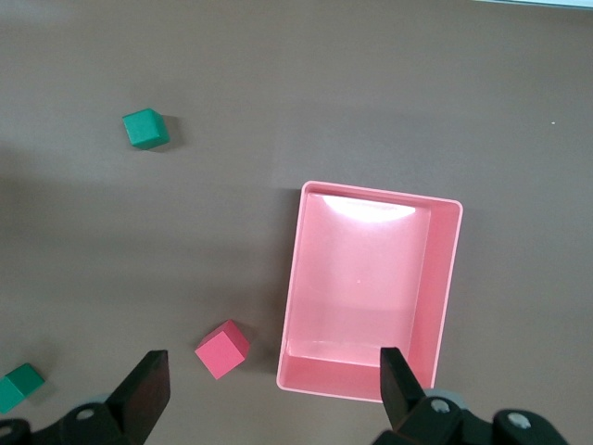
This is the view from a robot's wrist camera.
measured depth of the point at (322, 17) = 60 centimeters.
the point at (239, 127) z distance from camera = 62 centimeters.
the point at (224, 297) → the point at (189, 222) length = 15 centimeters.
